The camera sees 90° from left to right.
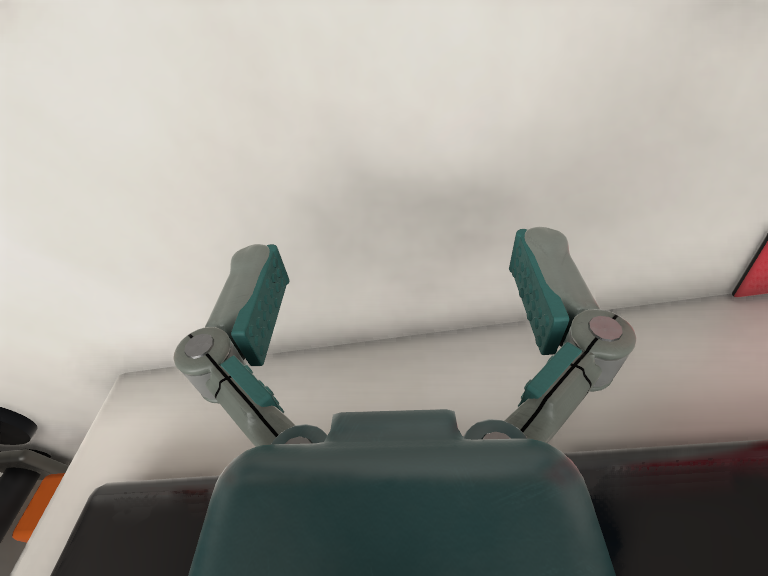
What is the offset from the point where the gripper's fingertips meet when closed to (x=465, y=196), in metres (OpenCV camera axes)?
(0.030, -0.028, 0.041)

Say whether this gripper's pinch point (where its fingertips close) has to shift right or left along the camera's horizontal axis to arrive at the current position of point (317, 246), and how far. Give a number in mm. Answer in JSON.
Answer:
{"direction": "left", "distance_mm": 35}

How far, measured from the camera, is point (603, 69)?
0.409 feet

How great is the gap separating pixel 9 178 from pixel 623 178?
25.0 cm

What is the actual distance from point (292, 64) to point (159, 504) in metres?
0.192

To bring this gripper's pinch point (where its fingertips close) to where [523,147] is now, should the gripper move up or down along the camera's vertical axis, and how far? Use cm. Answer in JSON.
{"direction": "up", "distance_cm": 4.2}

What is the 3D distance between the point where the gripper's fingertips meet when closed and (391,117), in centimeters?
5.3

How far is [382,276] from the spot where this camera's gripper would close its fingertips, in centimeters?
7.8

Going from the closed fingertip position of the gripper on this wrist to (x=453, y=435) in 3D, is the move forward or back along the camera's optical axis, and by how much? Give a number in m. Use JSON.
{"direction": "back", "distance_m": 0.057}

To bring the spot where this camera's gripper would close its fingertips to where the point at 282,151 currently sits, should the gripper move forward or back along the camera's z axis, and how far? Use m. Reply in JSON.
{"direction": "forward", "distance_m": 0.028}

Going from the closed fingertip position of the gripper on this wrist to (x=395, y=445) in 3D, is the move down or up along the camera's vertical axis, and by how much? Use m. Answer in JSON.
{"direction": "down", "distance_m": 0.035}

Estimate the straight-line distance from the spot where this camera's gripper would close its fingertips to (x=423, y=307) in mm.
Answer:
99

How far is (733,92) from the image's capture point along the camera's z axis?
0.423 feet

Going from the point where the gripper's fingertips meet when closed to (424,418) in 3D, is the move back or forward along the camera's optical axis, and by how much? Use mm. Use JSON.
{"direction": "back", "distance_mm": 55}

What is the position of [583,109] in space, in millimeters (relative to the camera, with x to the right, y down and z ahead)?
(69, -62, 134)

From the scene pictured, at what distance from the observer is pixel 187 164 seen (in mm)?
153

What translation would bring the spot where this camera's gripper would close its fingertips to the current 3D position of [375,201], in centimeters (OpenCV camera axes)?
(-0.7, -2.6, 4.4)

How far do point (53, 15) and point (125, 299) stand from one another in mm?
139

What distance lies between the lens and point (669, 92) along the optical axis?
0.129 metres

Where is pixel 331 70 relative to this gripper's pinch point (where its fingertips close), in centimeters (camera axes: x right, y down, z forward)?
(-2.1, -6.1, 0.7)
